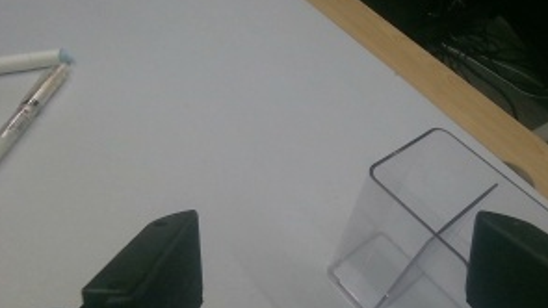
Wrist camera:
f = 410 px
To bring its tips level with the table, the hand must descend 145 mm.
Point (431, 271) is 80 mm above the table.
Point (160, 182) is 0 mm above the table.
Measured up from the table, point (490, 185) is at 90 mm.
